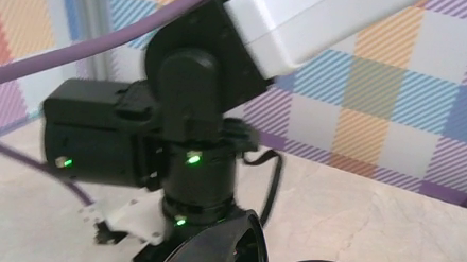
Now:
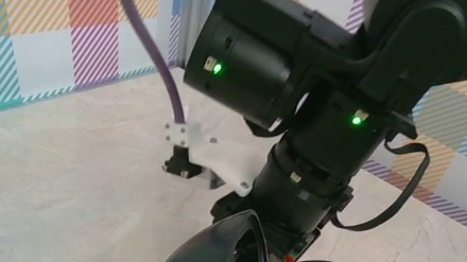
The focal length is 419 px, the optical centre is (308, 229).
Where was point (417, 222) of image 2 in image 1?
[366, 199]
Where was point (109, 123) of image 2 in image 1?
[28, 169]
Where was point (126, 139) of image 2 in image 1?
[50, 182]
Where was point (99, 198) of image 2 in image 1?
[31, 252]
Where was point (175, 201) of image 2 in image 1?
hidden
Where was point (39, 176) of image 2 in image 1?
out of view
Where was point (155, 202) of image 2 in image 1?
[93, 241]
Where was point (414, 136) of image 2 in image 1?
moved
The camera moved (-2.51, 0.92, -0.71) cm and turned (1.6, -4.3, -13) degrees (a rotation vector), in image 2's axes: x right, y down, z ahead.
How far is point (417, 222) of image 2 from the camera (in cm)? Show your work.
Same point in image 1: (366, 199)
Lens distortion: small
Corrected for the turn = (366, 199) rotated by (-1.6, 4.3, 13) degrees = (402, 228)
Disparity in x = 402 − 417 = -15 px
Pixels from centre = 402 − 308 = 94 px
Depth = (focal length × move right − pixels from centre × move ahead) ÷ disparity = (419 × (-2.51) − 94 × (-0.71)) ÷ (-15) = (-1051.69 − (-66.74)) ÷ (-15) = -984.95 ÷ (-15) = 65.7 cm
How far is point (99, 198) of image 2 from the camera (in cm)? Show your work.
Same point in image 1: (31, 252)
Lens distortion: small
Corrected for the turn = (31, 252) rotated by (-1.6, 4.3, 13) degrees = (74, 206)
Disparity in x = 74 − 99 = -25 px
Pixels from centre = 74 − 308 = -234 px
Depth = (focal length × move right − pixels from centre × move ahead) ÷ disparity = (419 × (-2.51) − (-234) × (-0.71)) ÷ (-25) = (-1051.69 − 166.14) ÷ (-25) = -1217.83 ÷ (-25) = 48.7 cm
